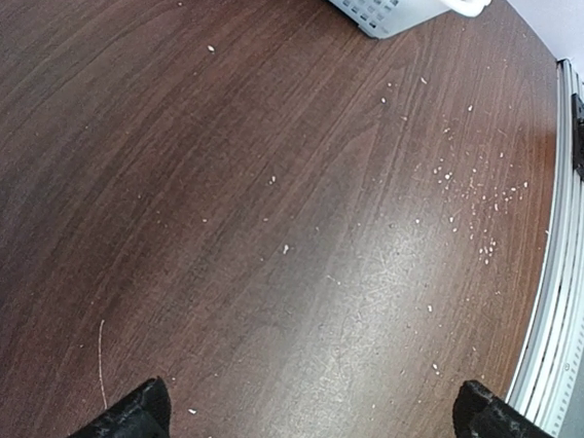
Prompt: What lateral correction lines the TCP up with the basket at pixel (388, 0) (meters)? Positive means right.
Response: 0.061

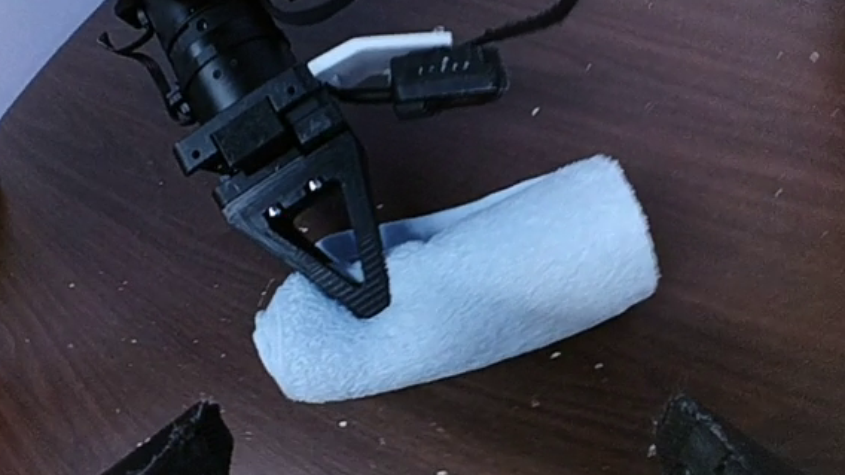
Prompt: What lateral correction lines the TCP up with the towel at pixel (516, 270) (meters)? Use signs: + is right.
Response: 0.030

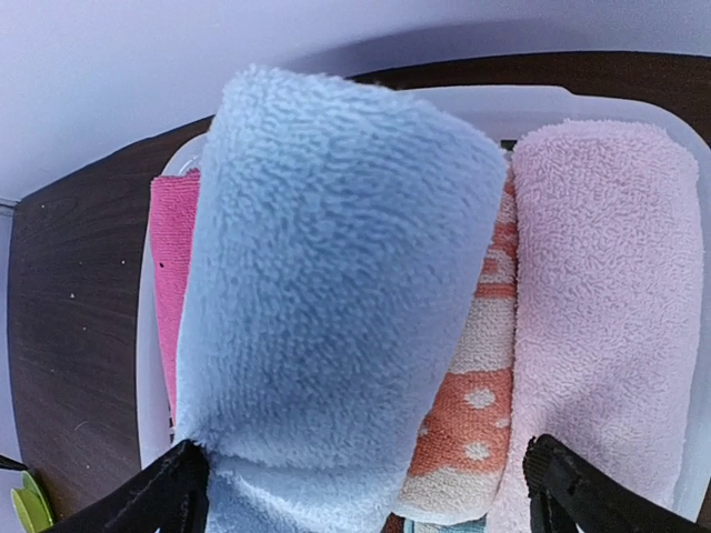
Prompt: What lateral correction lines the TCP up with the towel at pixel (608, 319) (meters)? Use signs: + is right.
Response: 0.066

